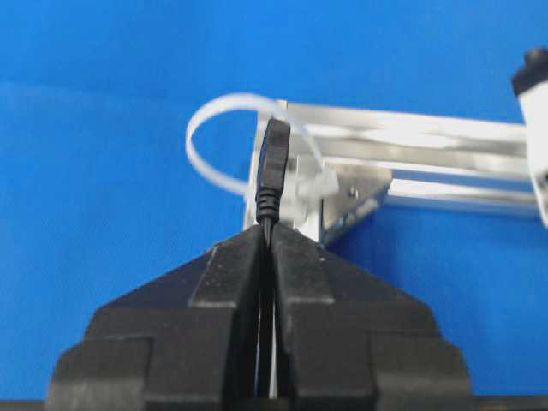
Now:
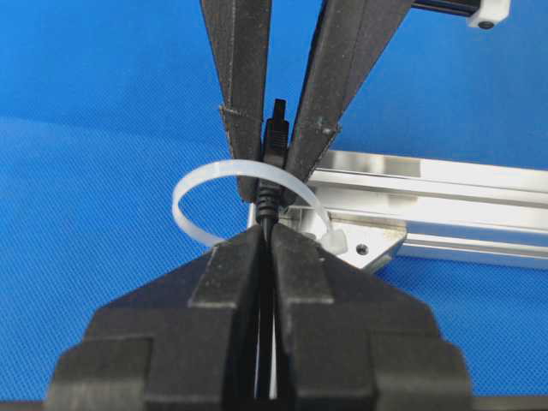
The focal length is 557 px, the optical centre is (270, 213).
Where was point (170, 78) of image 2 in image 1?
[181, 51]
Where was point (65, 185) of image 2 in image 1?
[88, 142]
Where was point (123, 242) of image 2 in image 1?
[141, 191]
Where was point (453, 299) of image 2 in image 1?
[433, 240]
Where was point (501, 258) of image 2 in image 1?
[475, 204]
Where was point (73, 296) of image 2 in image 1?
[97, 235]
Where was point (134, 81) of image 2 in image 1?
[149, 54]
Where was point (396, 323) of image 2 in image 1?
on the gripper
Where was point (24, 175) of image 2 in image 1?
[52, 134]
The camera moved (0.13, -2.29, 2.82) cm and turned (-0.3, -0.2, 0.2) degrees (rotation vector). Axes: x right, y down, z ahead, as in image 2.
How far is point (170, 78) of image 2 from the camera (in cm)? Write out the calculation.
In image 1: (181, 51)
Lens distortion: small
Corrected for the turn = (181, 51) rotated by (0.3, 0.2, -0.2) degrees = (182, 48)
Shift in y = 48 - 78 = -30 px
Pixels from centre = 48 - 213 = -165 px
Depth = (focal length * move down - pixels from centre * move ahead) / shift = (557 * (-2.29) - (-165) * 2.82) / (-30) = (-1275.53 - (-465.3)) / (-30) = -810.23 / (-30) = 27.0 cm
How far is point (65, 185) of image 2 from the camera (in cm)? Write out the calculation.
In image 1: (88, 142)
Lens distortion: small
Corrected for the turn = (88, 142) rotated by (0.3, 0.2, -0.2) degrees = (90, 140)
Shift in y = 140 - 185 = -45 px
Pixels from centre = 140 - 213 = -73 px
Depth = (focal length * move down - pixels from centre * move ahead) / shift = (557 * (-2.29) - (-73) * 2.82) / (-45) = (-1275.53 - (-205.86)) / (-45) = -1069.67 / (-45) = 23.8 cm
